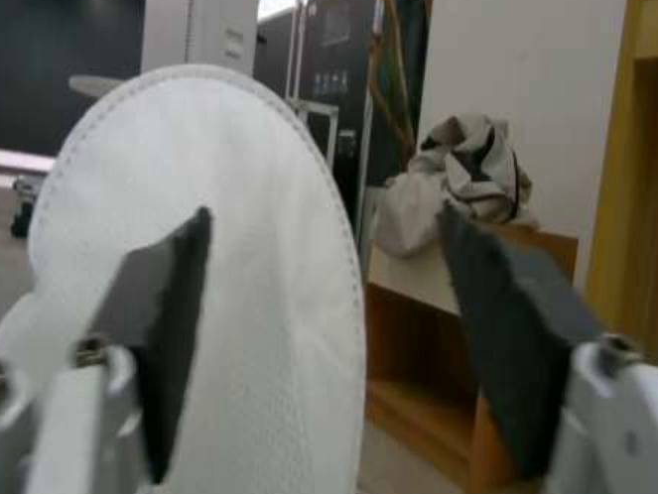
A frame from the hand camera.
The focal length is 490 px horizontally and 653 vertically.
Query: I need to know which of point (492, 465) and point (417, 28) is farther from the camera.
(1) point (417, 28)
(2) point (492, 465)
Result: (1)
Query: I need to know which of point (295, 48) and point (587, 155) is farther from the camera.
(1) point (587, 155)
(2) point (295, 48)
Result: (2)
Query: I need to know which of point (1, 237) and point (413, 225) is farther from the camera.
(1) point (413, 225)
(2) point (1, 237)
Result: (2)
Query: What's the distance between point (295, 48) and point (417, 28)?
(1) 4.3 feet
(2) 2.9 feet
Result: (2)
